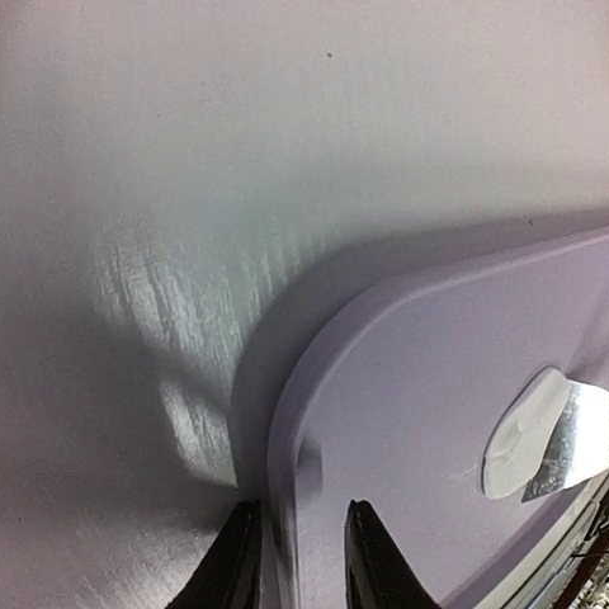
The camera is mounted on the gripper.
To be in line with the dough, the fingertips should slide 92 millimeters to the right.
In the plane perpendicular to the gripper's axis, the tool must move to align with the purple board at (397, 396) by 23 millimeters to the right and 17 millimeters up.
Measured left/right from the fingertips, the metal scraper sits 168 millimeters to the right.
The along-axis distance from the fingertips to the purple board works out to 25 millimeters.
Along where the gripper points, the separation between its tips and the dough is 63 millimeters.
